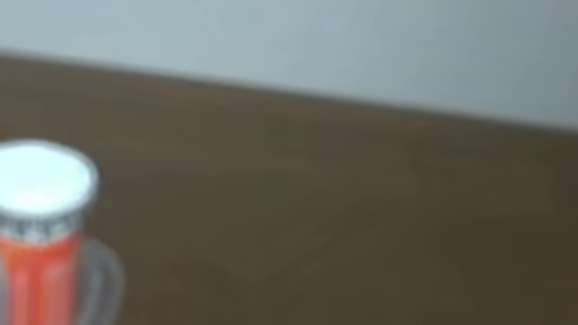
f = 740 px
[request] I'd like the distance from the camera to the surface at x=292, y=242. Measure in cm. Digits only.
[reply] 44.0
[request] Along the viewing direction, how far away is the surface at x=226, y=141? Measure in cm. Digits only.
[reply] 53.6
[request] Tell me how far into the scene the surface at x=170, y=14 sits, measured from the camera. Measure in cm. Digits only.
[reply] 59.8
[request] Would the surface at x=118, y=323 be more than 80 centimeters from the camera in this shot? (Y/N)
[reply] N
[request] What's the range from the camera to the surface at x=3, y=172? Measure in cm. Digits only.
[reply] 19.1
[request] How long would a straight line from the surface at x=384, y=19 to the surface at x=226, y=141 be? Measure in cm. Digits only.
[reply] 16.7
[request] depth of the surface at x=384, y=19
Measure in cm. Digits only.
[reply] 60.5
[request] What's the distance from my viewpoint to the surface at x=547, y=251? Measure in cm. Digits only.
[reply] 48.6
